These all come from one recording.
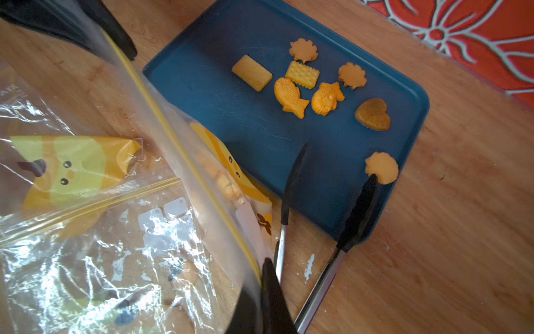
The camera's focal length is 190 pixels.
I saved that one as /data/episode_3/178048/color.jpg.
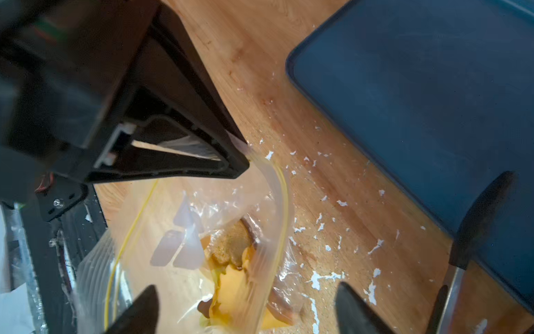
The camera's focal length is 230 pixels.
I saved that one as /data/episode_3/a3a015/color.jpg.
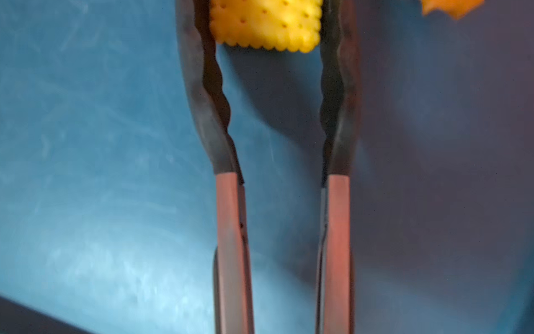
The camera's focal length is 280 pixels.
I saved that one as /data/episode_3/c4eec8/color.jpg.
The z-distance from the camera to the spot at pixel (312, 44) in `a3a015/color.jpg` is 34 cm.
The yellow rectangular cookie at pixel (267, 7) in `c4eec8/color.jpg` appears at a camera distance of 12 cm.
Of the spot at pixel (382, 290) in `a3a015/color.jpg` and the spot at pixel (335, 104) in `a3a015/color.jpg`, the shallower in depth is the spot at pixel (382, 290) in `a3a015/color.jpg`.
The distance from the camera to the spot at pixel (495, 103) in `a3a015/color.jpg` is 28 cm.
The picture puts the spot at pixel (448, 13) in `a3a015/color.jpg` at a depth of 32 cm.
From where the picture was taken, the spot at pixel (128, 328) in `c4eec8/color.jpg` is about 14 cm away.
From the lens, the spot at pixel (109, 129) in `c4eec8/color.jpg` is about 14 cm away.
